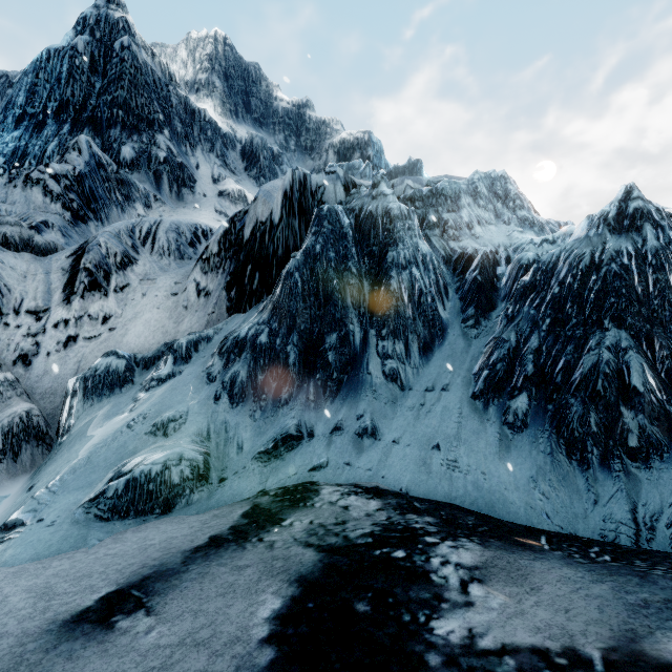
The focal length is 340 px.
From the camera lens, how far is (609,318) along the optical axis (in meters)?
3.23

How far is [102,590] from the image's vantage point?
1.98m

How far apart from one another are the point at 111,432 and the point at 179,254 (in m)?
5.02

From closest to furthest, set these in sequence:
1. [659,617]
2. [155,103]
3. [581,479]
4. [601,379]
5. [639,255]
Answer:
[659,617]
[581,479]
[601,379]
[639,255]
[155,103]

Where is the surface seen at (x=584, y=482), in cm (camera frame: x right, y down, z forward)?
(198, 117, 268)

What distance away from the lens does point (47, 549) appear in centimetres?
254

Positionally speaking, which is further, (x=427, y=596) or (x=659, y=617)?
(x=427, y=596)

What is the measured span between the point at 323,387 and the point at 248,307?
2.39 m

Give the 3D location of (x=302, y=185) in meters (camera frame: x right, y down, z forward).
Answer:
(-0.63, -2.88, 6.43)

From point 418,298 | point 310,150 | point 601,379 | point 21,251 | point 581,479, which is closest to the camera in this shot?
point 581,479

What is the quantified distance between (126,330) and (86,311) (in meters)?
0.74

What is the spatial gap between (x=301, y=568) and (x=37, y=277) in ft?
22.8

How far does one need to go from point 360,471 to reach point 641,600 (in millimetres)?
2195

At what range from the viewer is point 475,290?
15.7 feet

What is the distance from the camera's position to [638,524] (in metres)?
2.32

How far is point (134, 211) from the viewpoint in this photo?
37.6ft

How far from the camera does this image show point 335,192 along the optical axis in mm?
6684

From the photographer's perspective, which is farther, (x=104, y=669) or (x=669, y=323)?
(x=669, y=323)

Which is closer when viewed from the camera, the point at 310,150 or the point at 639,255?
the point at 639,255

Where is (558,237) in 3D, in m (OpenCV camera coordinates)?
(3.32, -1.47, 5.03)

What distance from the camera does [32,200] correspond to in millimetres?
7566

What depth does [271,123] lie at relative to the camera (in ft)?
98.2

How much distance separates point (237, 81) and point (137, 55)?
51.6 ft
